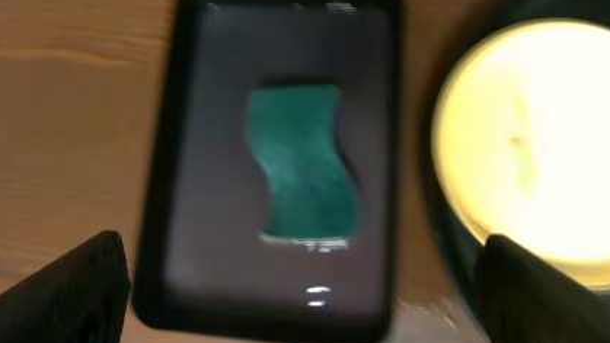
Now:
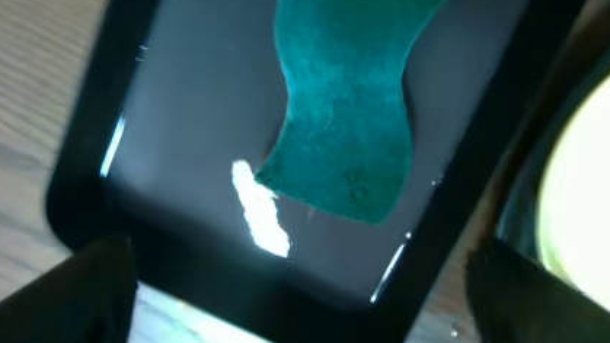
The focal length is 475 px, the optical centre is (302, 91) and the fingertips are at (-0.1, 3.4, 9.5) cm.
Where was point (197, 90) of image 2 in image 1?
[215, 199]
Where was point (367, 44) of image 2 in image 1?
[302, 128]
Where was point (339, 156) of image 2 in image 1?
[309, 201]
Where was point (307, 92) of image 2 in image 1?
[278, 168]
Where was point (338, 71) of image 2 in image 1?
[291, 150]
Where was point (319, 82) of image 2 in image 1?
[282, 159]
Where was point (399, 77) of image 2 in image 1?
[330, 143]
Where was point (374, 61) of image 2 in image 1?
[311, 137]
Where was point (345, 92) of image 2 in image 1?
[299, 160]
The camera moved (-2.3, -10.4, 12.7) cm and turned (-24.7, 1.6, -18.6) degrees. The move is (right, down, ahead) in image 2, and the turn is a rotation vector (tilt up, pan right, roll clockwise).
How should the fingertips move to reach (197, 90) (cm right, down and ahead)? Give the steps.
Match in image 1: (215, 199)
Lens distortion: small
Without the rotation = (215, 199) rotated by (24.7, -1.6, 18.6) degrees = (204, -42)
Disparity in y = -42 - 90 = -132 px
Pixels from centre = -42 - 91 = -133 px
Depth = (focal length * move down - pixels from centre * move ahead) / disparity = (475 * (-10.4) - (-133) * 12.7) / (-132) = (-4940 - (-1689.1)) / (-132) = -3250.9 / (-132) = 24.6 cm
Right of the camera = (x - centre x) * depth / focal length = (197 - 302) * 24.6 / 475 = -5.4 cm
Down from the camera = (y - centre y) * depth / focal length = (90 - 91) * 24.6 / 475 = -0.1 cm
Offset = (right, down, depth) - fingertips = (-5.4, -0.1, 24.6) - (-0.1, 3.4, 9.5) = (-5.3, -3.5, 15.1) cm
Between the fingers? no
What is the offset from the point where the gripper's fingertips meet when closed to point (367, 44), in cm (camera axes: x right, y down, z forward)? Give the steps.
Match in image 1: (302, 128)
Lens distortion: small
Without the rotation = (302, 128) rotated by (24.7, -1.6, 18.6) degrees = (311, -85)
Disparity in y = -85 - 44 = -129 px
Pixels from centre = -85 - 91 = -176 px
Depth = (focal length * move down - pixels from centre * move ahead) / disparity = (475 * (-10.4) - (-176) * 12.7) / (-129) = (-4940 - (-2235.2)) / (-129) = -2704.8 / (-129) = 21.0 cm
Right of the camera = (x - centre x) * depth / focal length = (367 - 302) * 21.0 / 475 = 2.9 cm
Down from the camera = (y - centre y) * depth / focal length = (44 - 91) * 21.0 / 475 = -2.1 cm
Offset = (right, down, depth) - fingertips = (2.9, -2.1, 21.0) - (-0.1, 3.4, 9.5) = (3.0, -5.5, 11.5) cm
Between the fingers? no
